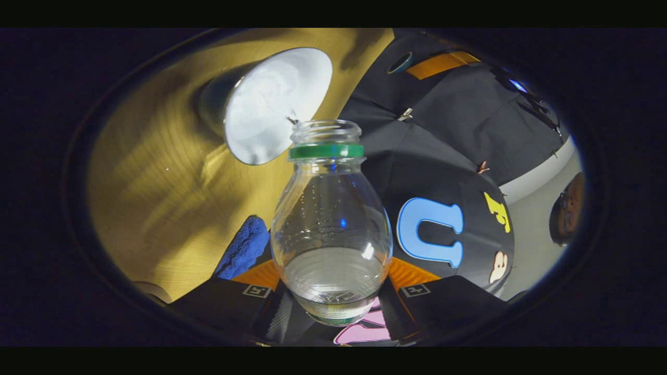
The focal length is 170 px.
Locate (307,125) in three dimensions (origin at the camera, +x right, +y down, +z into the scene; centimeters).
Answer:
(-1.3, -3.5, 7.0)

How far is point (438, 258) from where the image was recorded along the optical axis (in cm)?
42.5

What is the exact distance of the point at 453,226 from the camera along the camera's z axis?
0.45 metres

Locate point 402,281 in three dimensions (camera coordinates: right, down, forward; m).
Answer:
(0.040, 0.060, 0.079)

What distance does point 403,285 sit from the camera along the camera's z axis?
0.246 ft

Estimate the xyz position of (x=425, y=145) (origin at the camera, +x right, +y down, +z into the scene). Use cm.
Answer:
(31.2, -18.0, 48.6)

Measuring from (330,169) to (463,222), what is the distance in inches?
23.79

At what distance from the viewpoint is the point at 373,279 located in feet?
0.25

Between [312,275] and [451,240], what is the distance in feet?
1.88

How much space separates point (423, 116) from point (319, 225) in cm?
61.8

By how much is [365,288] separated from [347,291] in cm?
1.0

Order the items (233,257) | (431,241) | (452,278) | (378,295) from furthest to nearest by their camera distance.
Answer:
(431,241) > (233,257) > (378,295) > (452,278)

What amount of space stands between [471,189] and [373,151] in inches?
16.04

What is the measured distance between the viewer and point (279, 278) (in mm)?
87

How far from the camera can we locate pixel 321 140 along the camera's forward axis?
0.231 feet

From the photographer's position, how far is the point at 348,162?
7.3 centimetres

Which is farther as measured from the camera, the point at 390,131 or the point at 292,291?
the point at 390,131

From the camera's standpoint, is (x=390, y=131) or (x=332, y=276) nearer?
(x=332, y=276)

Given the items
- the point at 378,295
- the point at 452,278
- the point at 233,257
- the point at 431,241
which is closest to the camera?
the point at 452,278

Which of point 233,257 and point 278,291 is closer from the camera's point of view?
point 278,291

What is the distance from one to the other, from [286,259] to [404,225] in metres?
0.46

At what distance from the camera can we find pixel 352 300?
7.5 cm

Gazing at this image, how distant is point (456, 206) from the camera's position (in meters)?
0.46
